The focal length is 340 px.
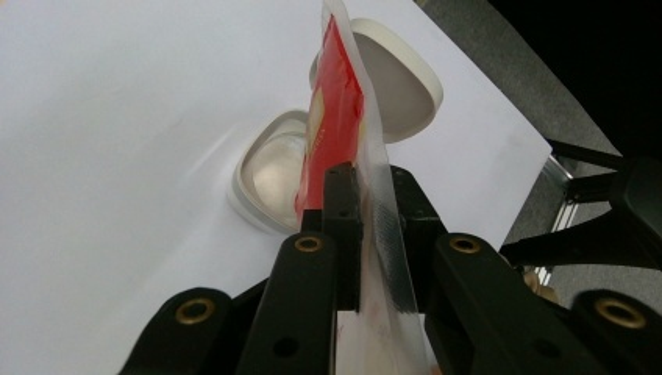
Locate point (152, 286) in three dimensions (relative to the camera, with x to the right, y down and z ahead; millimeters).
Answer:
(-144, 81, 273)

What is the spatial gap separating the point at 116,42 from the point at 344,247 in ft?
1.03

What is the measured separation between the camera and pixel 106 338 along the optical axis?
257 millimetres

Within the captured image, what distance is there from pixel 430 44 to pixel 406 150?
138 mm

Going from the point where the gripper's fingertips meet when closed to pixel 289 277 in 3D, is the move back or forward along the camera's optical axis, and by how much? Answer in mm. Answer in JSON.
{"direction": "back", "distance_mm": 47}

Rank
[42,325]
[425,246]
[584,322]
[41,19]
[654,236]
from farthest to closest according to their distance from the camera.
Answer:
[654,236]
[41,19]
[42,325]
[425,246]
[584,322]

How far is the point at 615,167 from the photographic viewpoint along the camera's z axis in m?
1.18

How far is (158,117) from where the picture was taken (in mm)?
293

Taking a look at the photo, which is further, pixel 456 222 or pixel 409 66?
pixel 456 222

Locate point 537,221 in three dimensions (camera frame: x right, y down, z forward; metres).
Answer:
(0.820, 0.135, 1.321)

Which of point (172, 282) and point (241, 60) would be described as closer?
point (172, 282)

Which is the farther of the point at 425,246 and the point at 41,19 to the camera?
the point at 41,19

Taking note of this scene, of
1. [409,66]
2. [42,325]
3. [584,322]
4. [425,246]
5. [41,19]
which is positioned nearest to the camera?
[584,322]

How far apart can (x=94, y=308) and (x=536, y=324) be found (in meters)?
0.30

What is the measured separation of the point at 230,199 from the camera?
30.3 cm

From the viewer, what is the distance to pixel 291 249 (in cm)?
7.4

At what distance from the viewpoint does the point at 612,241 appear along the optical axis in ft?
1.45

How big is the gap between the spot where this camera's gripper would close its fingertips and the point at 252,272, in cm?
21.6

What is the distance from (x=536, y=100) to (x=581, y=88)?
14.2 cm

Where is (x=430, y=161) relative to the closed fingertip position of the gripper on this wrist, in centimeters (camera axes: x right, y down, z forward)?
(10.2, -3.5, 26.7)

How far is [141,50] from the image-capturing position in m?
0.30

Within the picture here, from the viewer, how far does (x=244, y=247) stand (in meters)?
0.30

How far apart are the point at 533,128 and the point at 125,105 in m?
0.47

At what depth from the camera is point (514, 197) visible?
16.38 inches

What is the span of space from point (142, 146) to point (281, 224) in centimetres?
15.8

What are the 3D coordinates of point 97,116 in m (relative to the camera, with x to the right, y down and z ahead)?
(-0.192, -0.058, 0.277)

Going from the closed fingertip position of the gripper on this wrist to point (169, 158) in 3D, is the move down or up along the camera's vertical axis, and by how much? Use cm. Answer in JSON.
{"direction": "up", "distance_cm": 3.1}
